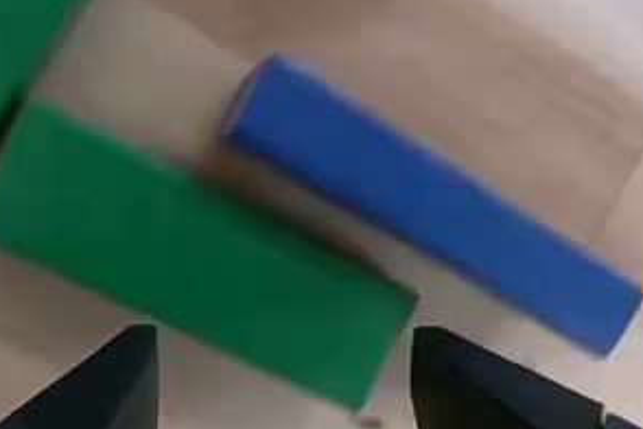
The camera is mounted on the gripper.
<question>Trimming a strip off just one side edge, which side, left or right, would you crop to cut out the green block near (186, 254) but keep the purple block near (429, 233)?</question>
<answer>Left</answer>
<question>If the wrist camera rolled 180 degrees about its lens axis, on which side of the green block near (186, 254) would the purple block near (429, 233) appear, left or right?</question>
<answer>Left</answer>
